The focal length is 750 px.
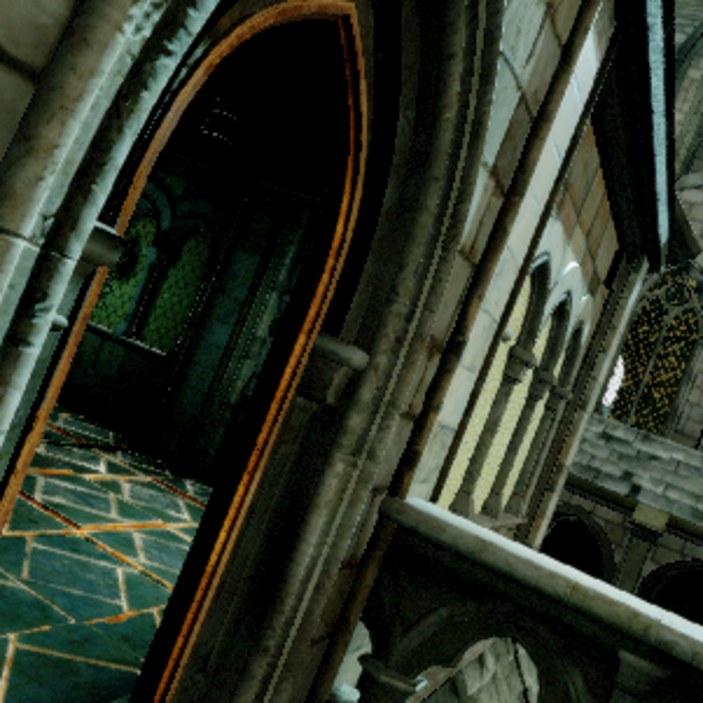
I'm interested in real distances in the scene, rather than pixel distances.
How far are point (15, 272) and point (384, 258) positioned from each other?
67.9 inches

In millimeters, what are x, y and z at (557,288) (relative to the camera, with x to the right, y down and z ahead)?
(1451, -438, 5212)

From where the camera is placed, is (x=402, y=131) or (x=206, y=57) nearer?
(x=206, y=57)

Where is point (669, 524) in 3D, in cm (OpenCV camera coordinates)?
(669, 364, 1540)

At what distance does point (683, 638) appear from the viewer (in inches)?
108

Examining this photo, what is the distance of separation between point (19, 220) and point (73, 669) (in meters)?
3.14

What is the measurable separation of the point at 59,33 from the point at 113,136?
0.21m

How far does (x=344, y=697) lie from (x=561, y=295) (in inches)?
128

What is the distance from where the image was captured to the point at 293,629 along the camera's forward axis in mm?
2894

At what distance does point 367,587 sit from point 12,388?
224 cm

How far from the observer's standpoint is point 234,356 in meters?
8.91

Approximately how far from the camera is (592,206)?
5.41 m

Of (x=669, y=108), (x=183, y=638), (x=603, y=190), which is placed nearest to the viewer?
(x=183, y=638)

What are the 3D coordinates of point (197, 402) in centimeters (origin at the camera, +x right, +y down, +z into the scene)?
(-181, 62, 891)

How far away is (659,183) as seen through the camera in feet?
19.2

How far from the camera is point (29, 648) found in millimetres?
3726

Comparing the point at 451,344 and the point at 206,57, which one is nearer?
the point at 206,57

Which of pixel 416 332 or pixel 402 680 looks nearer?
pixel 416 332

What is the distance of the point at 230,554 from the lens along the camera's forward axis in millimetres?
2718

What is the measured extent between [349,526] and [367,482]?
189 millimetres

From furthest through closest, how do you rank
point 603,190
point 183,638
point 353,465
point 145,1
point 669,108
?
point 603,190 > point 669,108 > point 353,465 > point 183,638 > point 145,1

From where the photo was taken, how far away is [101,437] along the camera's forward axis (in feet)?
29.4

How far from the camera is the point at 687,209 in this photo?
63.2 feet
